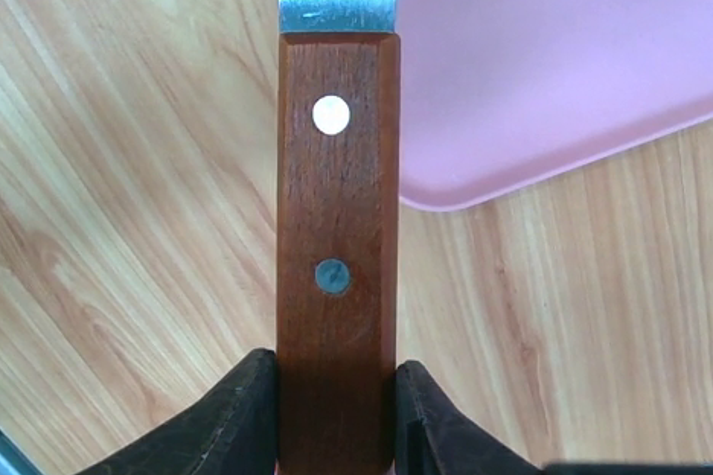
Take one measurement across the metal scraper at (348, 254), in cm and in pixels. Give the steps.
True size ~ 2.3 cm
Edge pixels: (278, 254), (395, 254)
Size in pixels = 395 - 278 = 117 px
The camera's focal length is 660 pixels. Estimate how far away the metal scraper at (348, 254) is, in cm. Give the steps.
Depth = focal length * true size / size in pixels = 660 * 2.3 / 117 = 13.0 cm
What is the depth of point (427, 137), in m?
0.270
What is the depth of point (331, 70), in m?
0.116
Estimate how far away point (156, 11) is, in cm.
23.1
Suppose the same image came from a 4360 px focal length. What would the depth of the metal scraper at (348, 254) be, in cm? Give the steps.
Depth = focal length * true size / size in pixels = 4360 * 2.3 / 117 = 85.7 cm
